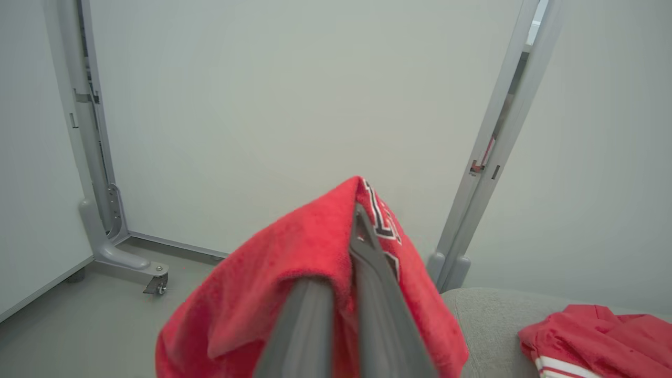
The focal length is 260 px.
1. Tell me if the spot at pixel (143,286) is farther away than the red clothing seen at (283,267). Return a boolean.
true
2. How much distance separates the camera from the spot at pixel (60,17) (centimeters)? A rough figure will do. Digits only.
50
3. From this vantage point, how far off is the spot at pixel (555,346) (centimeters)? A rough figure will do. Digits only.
24
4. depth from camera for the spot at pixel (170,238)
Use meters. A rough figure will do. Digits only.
0.80
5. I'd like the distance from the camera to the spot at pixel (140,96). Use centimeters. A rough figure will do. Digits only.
64
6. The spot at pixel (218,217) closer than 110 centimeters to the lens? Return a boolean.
true
